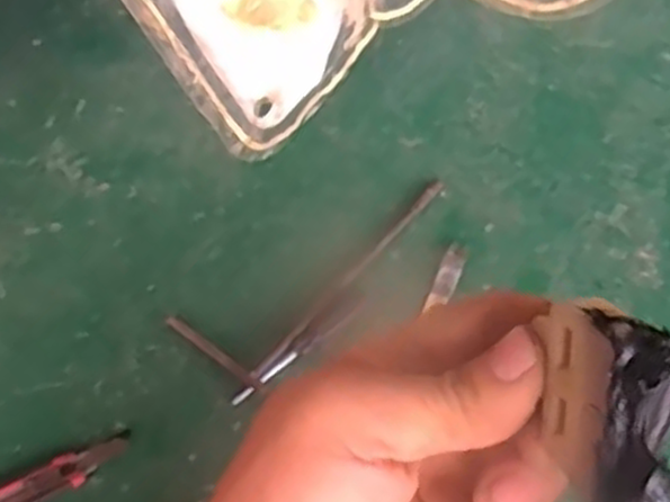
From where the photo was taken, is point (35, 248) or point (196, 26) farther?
point (35, 248)

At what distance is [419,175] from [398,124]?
0.074 metres

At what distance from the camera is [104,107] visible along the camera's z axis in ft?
2.924

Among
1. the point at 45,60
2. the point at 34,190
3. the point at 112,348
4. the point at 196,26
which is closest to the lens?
the point at 196,26

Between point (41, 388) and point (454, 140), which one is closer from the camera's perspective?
point (41, 388)

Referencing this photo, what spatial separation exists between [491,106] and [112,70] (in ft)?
1.378

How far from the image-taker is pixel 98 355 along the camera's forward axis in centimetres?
73.9

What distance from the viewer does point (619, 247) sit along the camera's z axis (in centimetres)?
82.7

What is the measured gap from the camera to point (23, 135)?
0.871 metres

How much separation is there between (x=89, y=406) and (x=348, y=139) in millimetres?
387

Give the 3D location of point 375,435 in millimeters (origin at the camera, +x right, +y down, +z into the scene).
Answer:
(10, 47, 211)

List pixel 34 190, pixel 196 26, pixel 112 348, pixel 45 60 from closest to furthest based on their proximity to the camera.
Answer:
pixel 196 26 → pixel 112 348 → pixel 34 190 → pixel 45 60

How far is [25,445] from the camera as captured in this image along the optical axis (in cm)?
69.5

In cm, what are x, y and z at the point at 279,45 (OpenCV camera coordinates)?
(-5.0, -18.0, 73.8)

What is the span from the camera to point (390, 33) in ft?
3.171

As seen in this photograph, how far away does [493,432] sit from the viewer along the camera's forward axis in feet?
0.715

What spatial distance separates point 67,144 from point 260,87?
0.255m

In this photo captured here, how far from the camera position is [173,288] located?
0.775 meters

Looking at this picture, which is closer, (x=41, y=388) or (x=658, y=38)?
(x=41, y=388)

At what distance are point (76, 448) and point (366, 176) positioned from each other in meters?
0.394

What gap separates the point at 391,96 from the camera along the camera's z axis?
92.2 cm

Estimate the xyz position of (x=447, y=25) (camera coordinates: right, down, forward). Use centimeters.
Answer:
(12.8, -25.9, 98.1)

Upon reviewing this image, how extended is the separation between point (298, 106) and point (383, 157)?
0.443 feet
